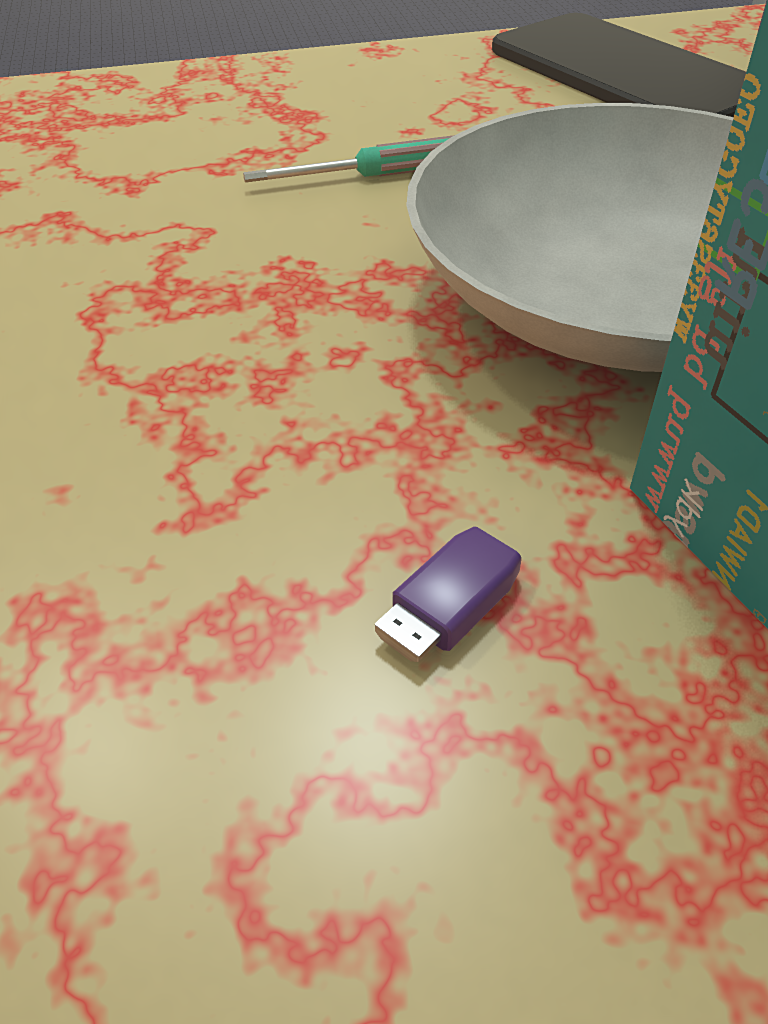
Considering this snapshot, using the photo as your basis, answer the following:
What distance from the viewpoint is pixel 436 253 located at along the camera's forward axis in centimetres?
26.6

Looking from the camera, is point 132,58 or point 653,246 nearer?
point 653,246

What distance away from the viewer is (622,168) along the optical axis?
0.346 meters

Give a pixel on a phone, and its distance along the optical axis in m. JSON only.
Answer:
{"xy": [621, 64], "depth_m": 0.450}

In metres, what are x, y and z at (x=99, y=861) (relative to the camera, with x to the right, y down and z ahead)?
(-0.059, 0.072, 0.177)

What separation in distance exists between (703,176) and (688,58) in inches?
6.45

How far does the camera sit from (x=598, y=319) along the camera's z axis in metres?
0.299

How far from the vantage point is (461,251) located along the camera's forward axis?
311 mm

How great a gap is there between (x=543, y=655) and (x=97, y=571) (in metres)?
0.120

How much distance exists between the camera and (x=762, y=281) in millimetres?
178

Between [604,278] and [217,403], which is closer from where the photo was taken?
[217,403]

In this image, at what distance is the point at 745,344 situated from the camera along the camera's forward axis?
188 millimetres

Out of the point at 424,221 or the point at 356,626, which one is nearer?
the point at 356,626

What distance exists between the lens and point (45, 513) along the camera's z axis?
24.5cm

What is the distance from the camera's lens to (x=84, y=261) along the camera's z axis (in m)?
0.338

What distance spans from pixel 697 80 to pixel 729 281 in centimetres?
31.2

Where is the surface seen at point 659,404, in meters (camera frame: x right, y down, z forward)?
(0.072, -0.028, 0.222)

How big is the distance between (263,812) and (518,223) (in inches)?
9.74
